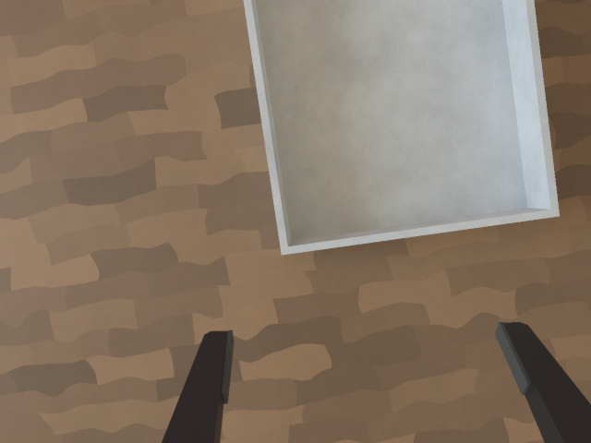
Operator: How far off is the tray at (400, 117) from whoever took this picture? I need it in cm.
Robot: Around 32.7 cm
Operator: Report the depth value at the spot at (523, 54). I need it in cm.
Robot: Around 30.0 cm
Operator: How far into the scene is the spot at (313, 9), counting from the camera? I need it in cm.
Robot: Around 32.6 cm
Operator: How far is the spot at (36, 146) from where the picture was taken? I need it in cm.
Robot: Around 34.4 cm
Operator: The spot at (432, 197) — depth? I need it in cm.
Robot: Around 32.9 cm
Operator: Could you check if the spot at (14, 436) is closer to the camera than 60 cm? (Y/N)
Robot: Y
